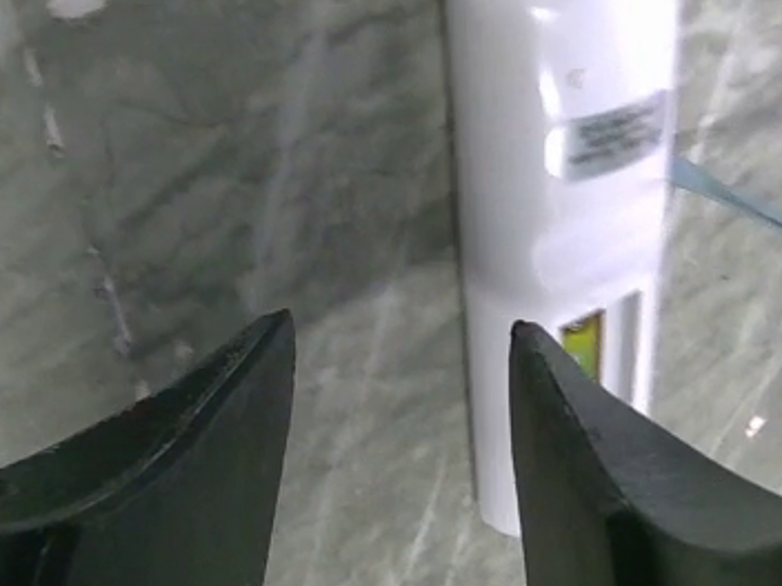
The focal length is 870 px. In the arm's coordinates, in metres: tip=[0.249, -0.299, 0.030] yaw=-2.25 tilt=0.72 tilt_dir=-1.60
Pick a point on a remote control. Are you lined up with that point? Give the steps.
Remote control: pixel (560, 140)
Spot straight below the gripper: (346, 291)
Error right in the image: about 0.031 m
Error up in the image: about 0.030 m
Image right, in the arm's axes = (cos(yaw), sin(yaw)) = (cos(-2.25), sin(-2.25)) = (-0.628, -0.778)
Image up, in the arm's axes = (-sin(yaw), cos(yaw)) = (0.778, -0.628)
Move = error right * image right + error up * image up = 0.031 * (-0.628, -0.778) + 0.030 * (0.778, -0.628) = (0.004, -0.043) m
Target = tip + move = (0.249, -0.299) + (0.004, -0.043) = (0.253, -0.342) m
Distance to move = sqrt(0.004^2 + (-0.043)^2) = 0.043 m
Lined up (within 0.02 m)? 0.043 >= 0.02, so no
